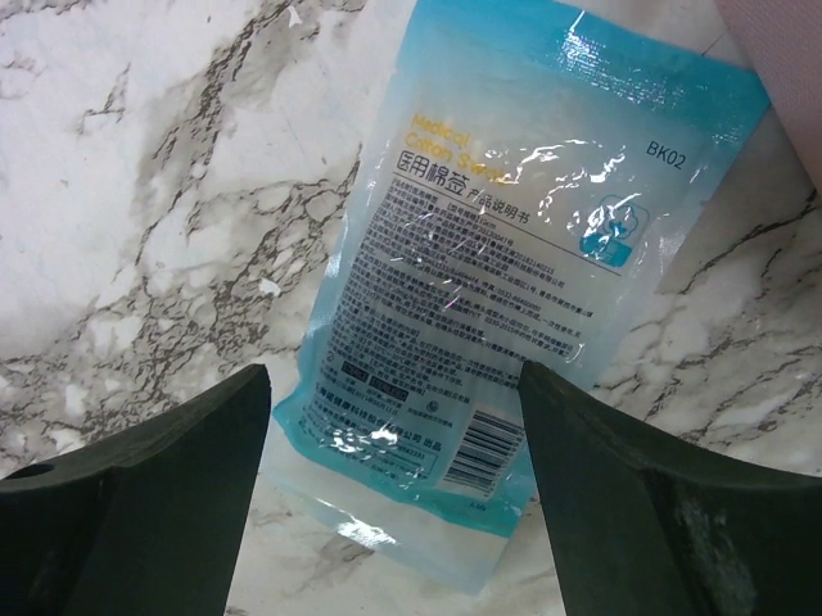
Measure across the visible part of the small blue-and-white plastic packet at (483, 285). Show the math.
Real size: about 9.2 cm
Endpoints: (343, 234), (622, 336)
Apparent size = sqrt((622 - 343)^2 + (336 - 234)^2) = 297 px
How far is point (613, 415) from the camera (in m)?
0.100
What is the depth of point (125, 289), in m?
0.195
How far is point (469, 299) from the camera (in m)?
0.152
